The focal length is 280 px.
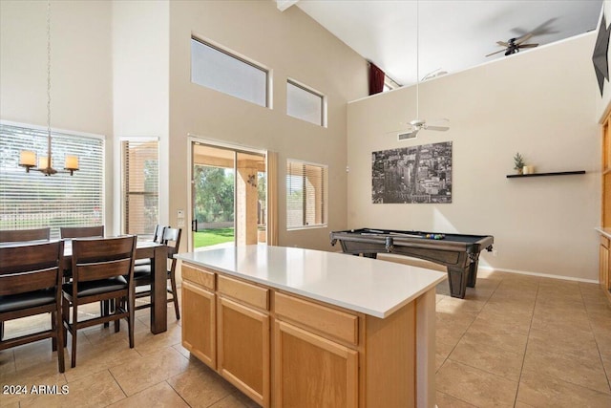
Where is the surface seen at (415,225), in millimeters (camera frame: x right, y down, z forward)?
(2494, 497, 6344)

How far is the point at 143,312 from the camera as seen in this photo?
3385 mm

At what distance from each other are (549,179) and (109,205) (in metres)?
7.33

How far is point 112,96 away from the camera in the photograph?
4500 mm

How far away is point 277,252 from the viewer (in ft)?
7.95

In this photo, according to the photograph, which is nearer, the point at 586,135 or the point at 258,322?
the point at 258,322

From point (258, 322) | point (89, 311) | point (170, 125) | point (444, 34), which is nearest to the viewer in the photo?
point (258, 322)

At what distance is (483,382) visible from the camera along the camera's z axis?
2014mm

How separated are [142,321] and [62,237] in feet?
4.64

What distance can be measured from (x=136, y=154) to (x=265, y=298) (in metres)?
3.99

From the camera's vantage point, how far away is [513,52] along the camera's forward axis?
6.34 m

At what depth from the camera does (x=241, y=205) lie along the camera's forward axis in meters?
5.54

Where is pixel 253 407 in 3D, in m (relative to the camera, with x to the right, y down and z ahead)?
(-0.33, 1.28, 1.77)

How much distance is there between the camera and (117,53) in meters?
4.50

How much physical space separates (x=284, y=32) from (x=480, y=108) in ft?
14.2

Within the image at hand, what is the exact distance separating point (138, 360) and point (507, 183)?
20.1ft

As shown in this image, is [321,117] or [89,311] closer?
[89,311]

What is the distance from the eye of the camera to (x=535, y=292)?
4.00 metres

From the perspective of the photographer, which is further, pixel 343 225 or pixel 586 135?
pixel 343 225

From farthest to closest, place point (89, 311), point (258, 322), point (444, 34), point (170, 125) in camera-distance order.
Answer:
1. point (444, 34)
2. point (170, 125)
3. point (89, 311)
4. point (258, 322)

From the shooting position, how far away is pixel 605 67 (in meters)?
3.75

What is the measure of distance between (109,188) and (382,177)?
558cm

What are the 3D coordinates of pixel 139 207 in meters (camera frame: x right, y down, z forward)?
(-2.62, 0.06, 4.44)
